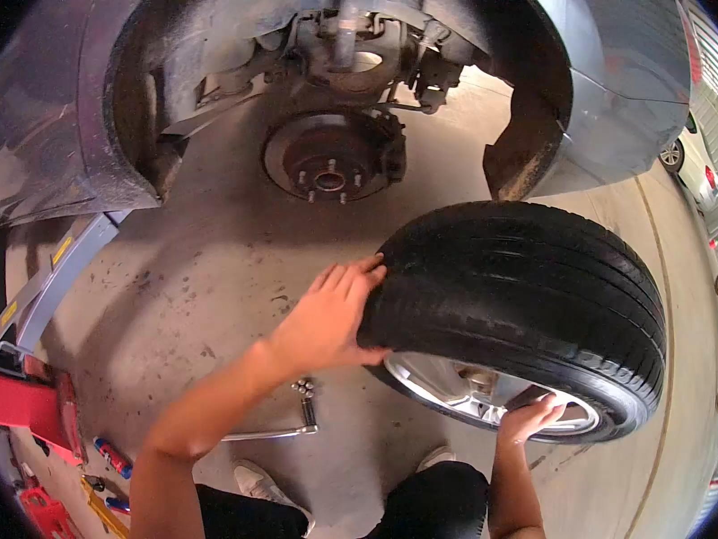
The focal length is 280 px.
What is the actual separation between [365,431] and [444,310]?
1.892 feet

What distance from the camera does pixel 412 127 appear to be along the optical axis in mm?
1183

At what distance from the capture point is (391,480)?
0.615m

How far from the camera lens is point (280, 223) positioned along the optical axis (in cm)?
89.7

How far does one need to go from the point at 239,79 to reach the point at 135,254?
0.711 m

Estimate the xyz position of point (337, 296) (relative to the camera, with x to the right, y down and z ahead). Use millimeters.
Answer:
(-26, 33, 339)

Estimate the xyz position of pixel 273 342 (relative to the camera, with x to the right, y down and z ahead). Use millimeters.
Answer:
(-101, 86, 308)

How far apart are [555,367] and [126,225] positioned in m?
1.281

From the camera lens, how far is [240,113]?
96.3cm

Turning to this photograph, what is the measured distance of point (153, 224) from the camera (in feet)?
2.655

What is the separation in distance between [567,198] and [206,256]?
165.6cm

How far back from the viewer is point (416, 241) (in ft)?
1.105

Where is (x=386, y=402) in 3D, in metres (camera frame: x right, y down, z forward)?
(0.075, 0.370, 0.708)

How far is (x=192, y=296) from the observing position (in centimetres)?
74.5

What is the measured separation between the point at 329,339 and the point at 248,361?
0.103m

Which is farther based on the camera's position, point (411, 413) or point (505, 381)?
point (411, 413)

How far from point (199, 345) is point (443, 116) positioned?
149.0 cm

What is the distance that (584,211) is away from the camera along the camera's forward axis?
1164 millimetres

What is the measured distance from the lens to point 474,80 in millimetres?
1549
